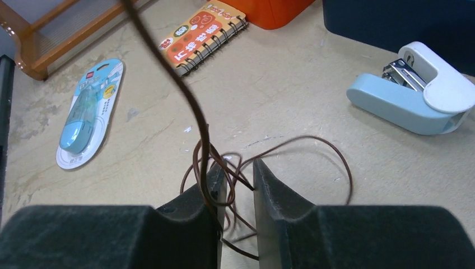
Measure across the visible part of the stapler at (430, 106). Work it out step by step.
Real size: about 5.9 cm
Edges: (383, 70), (457, 128)
Size in pixels = sqrt((457 - 383)^2 + (128 - 70)^2) = 94 px
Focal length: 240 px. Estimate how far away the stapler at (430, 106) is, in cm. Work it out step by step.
Depth = focal length * real size / size in pixels = 240 * 5.9 / 94 = 15.1 cm
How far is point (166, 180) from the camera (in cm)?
21.3
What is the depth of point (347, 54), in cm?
21.4
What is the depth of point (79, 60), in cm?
38.1
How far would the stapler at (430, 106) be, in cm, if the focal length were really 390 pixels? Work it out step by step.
Depth = focal length * real size / size in pixels = 390 * 5.9 / 94 = 24.5 cm
